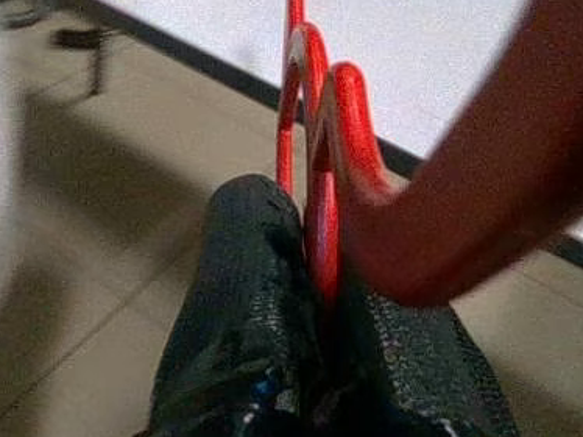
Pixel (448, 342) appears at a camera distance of 7 cm.
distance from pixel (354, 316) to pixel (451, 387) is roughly 1 cm
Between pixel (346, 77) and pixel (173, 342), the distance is 4 cm.
